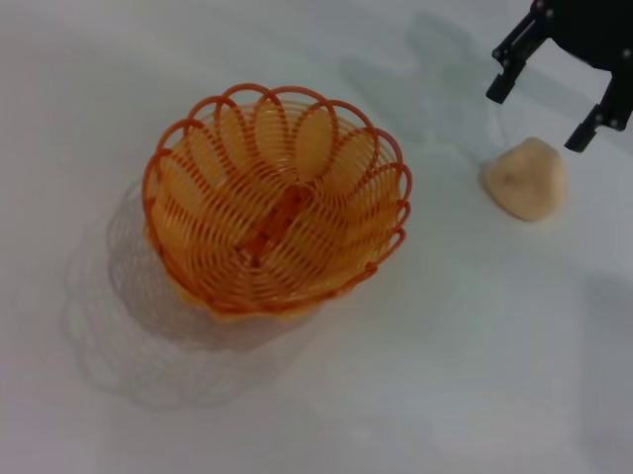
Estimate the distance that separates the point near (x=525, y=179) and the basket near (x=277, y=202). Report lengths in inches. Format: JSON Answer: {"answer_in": 7.6}
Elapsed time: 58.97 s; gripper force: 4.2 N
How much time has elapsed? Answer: The elapsed time is 58.97 s.
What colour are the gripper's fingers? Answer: Black.
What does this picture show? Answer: An orange woven basket with a looped rim sits on a white surface, with a small tan object near the dark fingers of a gripper.
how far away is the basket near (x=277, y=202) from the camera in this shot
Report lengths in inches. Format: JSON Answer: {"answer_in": 14.0}
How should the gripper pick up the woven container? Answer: Gently pinch it by the rim.
